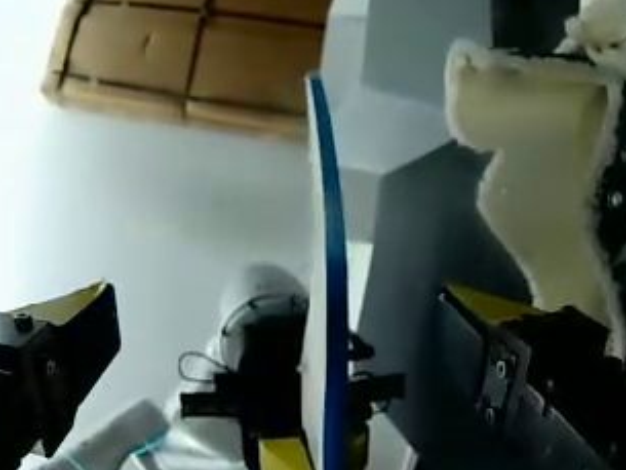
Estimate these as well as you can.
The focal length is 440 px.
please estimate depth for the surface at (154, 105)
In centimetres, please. 141.4cm from the camera.
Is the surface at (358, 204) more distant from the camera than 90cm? Yes
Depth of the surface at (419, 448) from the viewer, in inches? Its depth is about 17.0in.
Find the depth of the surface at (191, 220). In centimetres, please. Around 155.1cm.
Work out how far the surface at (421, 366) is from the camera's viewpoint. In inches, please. 18.9in or so.
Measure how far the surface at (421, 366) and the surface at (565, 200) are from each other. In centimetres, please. My estimate is 32.6cm.
